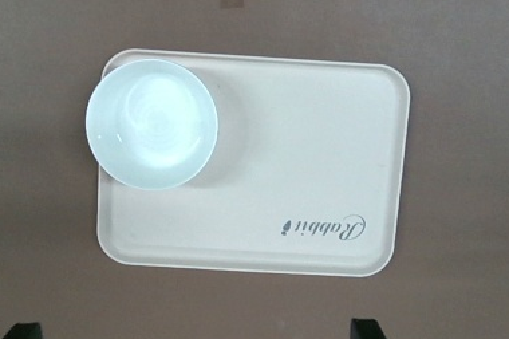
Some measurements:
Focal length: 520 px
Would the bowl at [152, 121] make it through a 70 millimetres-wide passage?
No
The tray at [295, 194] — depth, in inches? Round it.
Approximately 21 inches.
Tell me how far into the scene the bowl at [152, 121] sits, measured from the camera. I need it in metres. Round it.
0.51 metres from the camera.
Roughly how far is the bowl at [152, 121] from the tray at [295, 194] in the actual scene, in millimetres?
I'd say 164 millimetres.
